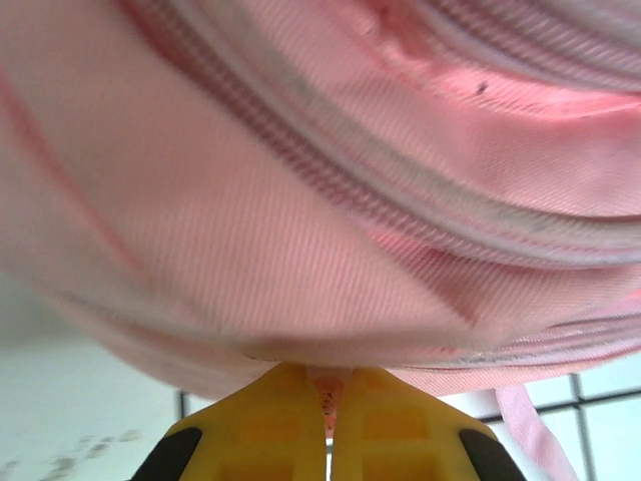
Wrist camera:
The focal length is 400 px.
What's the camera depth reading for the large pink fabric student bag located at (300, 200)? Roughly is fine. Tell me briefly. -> 0.10 m.
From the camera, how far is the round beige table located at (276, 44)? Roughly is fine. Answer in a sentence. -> I'd need a view that shows the round beige table, and this one doesn't.
